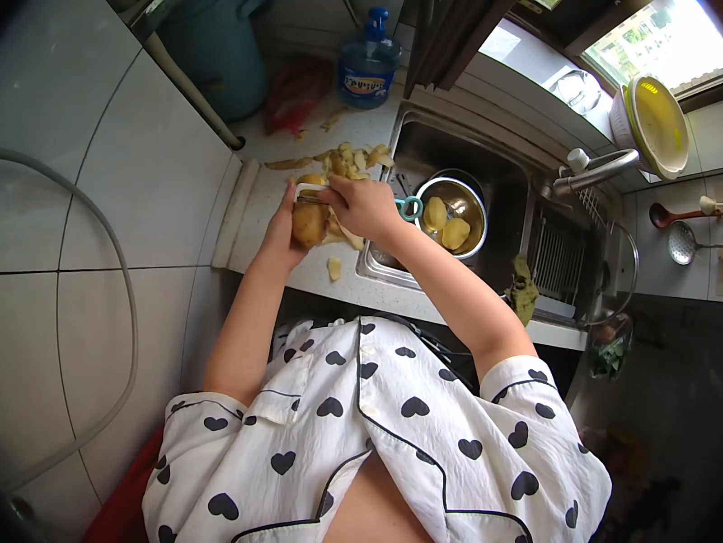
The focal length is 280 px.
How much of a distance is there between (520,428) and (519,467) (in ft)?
0.148

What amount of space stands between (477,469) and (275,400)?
0.623 ft

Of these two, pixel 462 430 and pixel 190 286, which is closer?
pixel 462 430

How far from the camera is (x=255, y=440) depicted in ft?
0.630

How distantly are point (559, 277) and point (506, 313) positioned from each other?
655mm

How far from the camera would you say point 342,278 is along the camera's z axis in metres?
0.555

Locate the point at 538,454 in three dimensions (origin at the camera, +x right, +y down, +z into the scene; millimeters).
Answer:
(138, 143, 148)

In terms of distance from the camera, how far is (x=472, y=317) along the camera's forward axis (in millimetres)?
304

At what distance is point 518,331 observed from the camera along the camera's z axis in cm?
28.1

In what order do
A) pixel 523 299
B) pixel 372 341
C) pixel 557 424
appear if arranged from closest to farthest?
pixel 557 424 → pixel 372 341 → pixel 523 299

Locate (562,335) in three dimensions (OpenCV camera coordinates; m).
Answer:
(0.557, 0.182, 0.607)

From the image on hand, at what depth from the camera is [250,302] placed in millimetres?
339

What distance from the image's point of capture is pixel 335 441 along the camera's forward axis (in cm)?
19.2

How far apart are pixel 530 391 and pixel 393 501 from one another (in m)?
0.157

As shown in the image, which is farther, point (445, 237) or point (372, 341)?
point (445, 237)

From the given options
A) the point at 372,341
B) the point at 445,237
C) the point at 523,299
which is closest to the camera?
the point at 372,341

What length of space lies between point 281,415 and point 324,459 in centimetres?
6.5

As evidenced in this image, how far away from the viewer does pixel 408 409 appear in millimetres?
219

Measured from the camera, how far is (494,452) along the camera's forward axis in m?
0.167

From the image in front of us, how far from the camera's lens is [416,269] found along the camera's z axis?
340 millimetres

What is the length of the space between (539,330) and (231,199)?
77.5cm

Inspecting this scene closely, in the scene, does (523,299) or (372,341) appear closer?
(372,341)

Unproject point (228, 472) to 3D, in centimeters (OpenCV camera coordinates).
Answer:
(-10.1, 15.7, 15.4)
